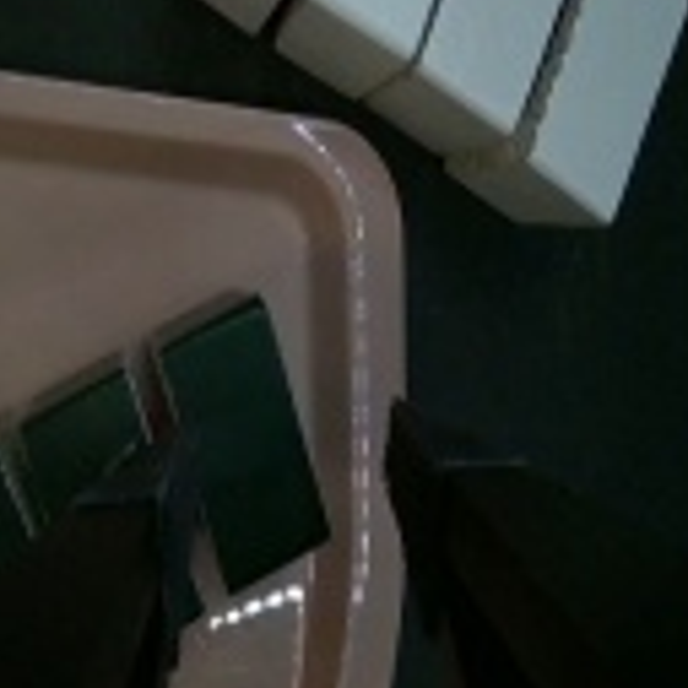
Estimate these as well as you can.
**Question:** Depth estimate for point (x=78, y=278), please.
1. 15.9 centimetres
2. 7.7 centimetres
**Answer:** 1.

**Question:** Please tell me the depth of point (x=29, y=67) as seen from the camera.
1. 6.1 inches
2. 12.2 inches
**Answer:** 1.

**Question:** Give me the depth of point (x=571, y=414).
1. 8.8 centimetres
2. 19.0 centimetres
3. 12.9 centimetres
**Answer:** 2.

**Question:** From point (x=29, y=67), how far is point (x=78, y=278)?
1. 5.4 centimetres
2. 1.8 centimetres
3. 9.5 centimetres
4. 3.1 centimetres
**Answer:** 4.

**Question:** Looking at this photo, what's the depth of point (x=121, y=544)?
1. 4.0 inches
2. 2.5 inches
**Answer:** 1.

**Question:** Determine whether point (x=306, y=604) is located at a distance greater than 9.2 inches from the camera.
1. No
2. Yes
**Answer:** 1.

